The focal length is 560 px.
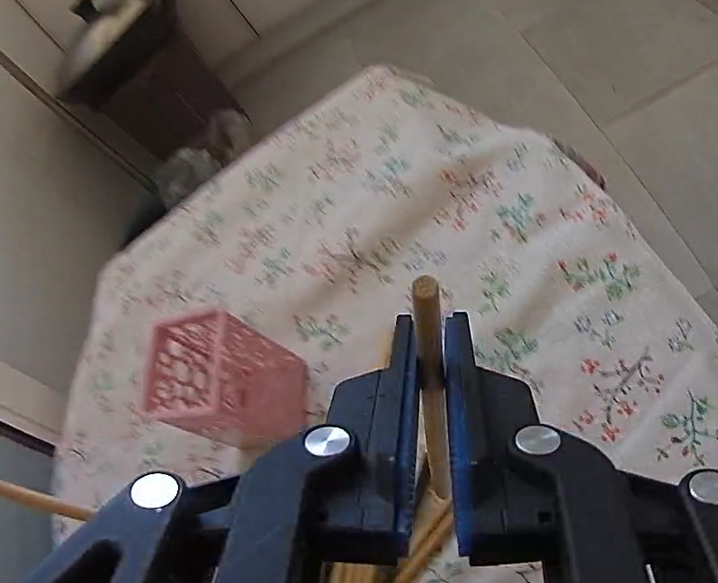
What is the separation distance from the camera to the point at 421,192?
17.26 inches

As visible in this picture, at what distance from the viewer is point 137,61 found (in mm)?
880

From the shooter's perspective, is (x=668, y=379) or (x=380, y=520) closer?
(x=380, y=520)

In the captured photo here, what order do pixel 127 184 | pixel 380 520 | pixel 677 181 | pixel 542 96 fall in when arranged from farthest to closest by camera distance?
pixel 127 184
pixel 542 96
pixel 677 181
pixel 380 520

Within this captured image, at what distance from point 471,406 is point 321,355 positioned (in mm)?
342

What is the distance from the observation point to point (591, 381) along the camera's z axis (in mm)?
310

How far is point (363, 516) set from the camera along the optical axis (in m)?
0.075

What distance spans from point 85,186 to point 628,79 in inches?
40.41

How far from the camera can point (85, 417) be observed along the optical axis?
554 mm

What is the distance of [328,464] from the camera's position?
81 millimetres

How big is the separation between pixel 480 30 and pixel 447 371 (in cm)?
98.3

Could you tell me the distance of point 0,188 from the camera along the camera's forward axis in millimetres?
804

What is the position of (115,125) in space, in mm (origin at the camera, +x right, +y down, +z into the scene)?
(-530, -330, 1067)

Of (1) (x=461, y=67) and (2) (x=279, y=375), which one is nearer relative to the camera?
(2) (x=279, y=375)

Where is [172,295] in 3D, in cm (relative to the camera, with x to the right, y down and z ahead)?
(-19.3, 0.9, 55.4)

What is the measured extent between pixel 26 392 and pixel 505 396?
679 mm

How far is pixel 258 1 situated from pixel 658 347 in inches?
44.38

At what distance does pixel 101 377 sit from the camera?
1.841ft

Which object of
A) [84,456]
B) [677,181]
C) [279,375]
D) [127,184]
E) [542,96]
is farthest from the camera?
[127,184]

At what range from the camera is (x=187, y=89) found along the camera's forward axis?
3.224ft

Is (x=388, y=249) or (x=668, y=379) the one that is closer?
(x=668, y=379)

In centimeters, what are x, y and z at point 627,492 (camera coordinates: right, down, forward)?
(3.7, 3.1, 7.0)

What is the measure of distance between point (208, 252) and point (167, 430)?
0.184 metres
